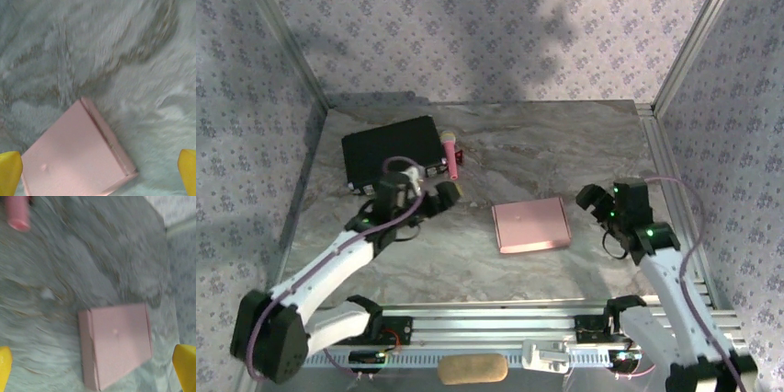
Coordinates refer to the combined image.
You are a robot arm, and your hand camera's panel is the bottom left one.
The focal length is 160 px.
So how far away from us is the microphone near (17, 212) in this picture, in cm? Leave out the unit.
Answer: 19.8
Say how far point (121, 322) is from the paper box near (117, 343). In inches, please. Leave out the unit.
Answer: 1.7
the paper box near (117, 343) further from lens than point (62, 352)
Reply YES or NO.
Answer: YES
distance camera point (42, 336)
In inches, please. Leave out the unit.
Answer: 9.2
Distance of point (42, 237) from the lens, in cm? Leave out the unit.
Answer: 25.8
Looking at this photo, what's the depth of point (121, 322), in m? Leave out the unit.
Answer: 0.324
